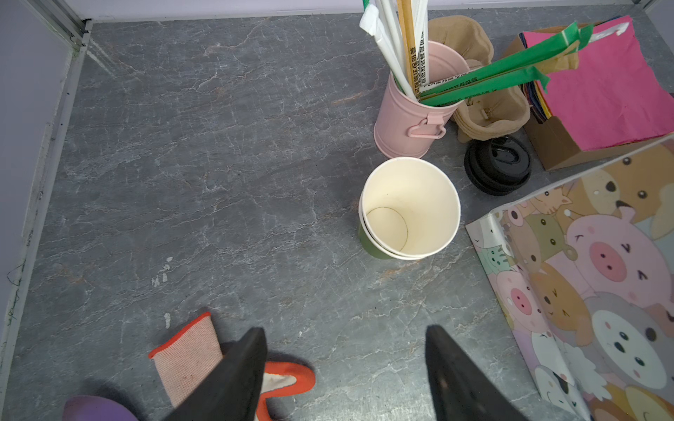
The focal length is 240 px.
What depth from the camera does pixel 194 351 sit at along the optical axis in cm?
25.9

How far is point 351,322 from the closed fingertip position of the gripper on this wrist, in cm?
21.8

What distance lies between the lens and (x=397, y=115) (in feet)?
0.951

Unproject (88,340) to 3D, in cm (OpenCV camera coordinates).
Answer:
(-29.3, 14.5, 27.5)

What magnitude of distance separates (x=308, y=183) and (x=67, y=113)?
1.259 ft

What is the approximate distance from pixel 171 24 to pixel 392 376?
63.1 centimetres

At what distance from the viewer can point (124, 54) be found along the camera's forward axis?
15.66 inches

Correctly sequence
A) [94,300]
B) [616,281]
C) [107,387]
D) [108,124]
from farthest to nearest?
1. [108,124]
2. [94,300]
3. [107,387]
4. [616,281]

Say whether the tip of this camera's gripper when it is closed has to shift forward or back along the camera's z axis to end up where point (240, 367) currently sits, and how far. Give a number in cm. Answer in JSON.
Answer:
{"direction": "back", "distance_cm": 2.1}

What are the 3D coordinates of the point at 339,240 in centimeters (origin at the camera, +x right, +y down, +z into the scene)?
(0.0, 4.2, 32.5)

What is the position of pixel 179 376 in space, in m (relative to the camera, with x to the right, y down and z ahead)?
(-0.172, 0.170, 0.253)

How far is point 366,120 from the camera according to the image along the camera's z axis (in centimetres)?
38.4

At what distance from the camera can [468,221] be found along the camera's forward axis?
34.3cm

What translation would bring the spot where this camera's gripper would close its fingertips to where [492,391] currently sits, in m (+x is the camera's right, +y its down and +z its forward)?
(0.041, -0.004, -0.032)

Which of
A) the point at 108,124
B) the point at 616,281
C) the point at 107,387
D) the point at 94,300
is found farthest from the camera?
the point at 108,124

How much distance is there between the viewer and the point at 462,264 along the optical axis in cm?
32.4

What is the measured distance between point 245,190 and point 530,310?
37.7 centimetres

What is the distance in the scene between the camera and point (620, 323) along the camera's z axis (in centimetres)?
17.5

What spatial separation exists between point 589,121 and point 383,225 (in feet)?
1.109

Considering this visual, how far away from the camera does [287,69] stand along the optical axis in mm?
406

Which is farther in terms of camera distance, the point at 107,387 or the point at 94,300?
the point at 94,300

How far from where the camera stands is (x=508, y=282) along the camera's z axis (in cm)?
28.1

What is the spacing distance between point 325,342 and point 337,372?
0.109 feet

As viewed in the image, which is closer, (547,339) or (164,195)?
(547,339)

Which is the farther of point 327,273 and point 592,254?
point 327,273

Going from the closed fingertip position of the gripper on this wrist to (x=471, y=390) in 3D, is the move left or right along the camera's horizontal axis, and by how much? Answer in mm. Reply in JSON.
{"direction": "right", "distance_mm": 36}

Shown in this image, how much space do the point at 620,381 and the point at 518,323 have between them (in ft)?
0.327
